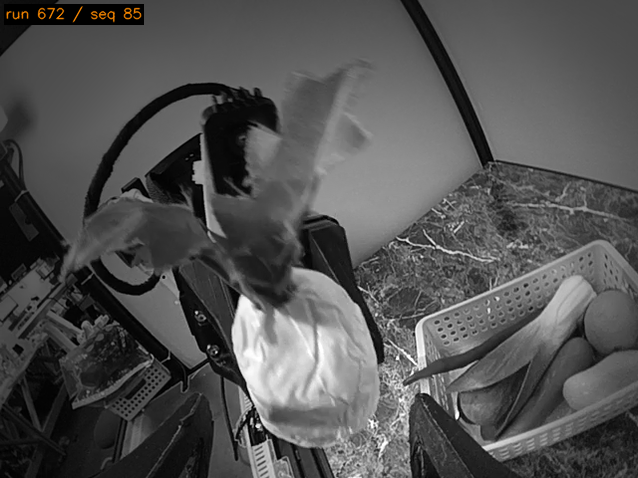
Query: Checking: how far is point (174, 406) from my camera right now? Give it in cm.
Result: That's 72.4 cm.
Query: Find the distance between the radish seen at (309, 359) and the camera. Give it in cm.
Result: Approximately 9.4 cm.
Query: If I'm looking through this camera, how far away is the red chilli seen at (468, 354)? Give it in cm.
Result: It's about 38.0 cm away.
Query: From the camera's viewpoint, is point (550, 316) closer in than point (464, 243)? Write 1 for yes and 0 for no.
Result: 1
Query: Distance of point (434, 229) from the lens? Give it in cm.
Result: Around 73.9 cm.
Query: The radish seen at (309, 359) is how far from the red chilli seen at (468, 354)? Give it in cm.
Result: About 36.5 cm.
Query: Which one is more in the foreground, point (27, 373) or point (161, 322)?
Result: Point (161, 322), by the look of it.
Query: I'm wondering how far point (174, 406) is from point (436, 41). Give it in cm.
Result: Around 111.8 cm.
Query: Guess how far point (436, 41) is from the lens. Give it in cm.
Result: Looks like 72.2 cm.
